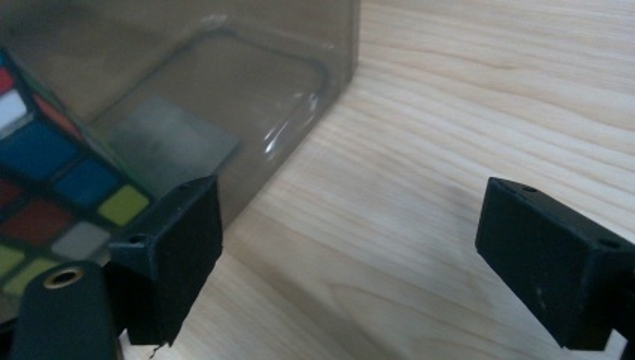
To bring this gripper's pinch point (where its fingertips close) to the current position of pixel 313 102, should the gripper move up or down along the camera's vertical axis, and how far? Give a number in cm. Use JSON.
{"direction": "up", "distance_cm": 4.4}

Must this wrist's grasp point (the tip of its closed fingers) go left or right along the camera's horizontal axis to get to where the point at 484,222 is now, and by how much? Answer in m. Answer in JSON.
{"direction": "right", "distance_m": 0.037}

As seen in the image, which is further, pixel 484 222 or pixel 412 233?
pixel 412 233

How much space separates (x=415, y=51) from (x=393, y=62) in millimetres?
13

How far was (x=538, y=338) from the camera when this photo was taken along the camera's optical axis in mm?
94

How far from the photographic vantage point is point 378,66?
0.166m

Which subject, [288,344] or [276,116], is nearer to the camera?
[288,344]

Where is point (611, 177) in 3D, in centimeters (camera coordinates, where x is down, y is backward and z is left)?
(-0.1, -11.6, -10.6)

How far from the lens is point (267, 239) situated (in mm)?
125

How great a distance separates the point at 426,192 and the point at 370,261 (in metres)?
0.035

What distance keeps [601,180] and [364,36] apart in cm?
12.8

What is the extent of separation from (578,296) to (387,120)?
9.9 centimetres

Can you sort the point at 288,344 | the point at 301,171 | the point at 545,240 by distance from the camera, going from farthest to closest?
the point at 301,171 → the point at 288,344 → the point at 545,240

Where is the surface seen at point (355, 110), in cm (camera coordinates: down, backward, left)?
(-3.2, -15.3, -1.8)

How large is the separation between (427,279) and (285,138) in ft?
0.275

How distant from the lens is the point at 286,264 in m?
0.118

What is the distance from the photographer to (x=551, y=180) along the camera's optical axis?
0.390ft

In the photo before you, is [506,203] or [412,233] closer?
[506,203]

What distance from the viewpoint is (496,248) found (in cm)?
8.5

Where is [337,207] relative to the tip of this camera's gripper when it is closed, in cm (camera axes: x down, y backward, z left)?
(0.4, -1.5, 0.1)

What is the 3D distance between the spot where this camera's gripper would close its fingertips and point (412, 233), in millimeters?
29

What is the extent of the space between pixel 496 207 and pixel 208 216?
7.5 cm

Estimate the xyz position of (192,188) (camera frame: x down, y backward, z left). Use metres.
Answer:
(0.002, -0.084, 0.032)

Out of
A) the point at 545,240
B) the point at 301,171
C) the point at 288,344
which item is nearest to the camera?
the point at 545,240

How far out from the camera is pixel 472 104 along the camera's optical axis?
0.471 ft

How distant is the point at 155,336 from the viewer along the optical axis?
2.53 inches

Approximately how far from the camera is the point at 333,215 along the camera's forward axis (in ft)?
0.413
